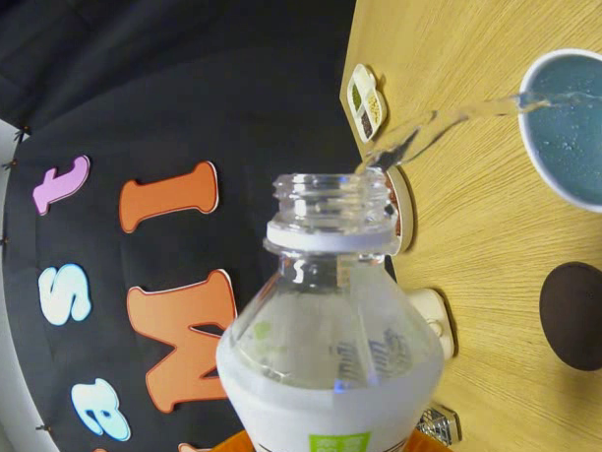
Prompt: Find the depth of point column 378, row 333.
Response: 2.7 in.

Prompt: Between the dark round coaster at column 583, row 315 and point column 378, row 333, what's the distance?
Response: 9.6 in.

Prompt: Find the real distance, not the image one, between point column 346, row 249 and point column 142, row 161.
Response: 38.6 in.

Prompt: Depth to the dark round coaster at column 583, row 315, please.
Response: 7.0 in.

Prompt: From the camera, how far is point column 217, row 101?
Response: 36.1 in.

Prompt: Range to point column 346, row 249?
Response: 2.9 in.

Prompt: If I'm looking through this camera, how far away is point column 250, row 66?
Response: 37.3 in.

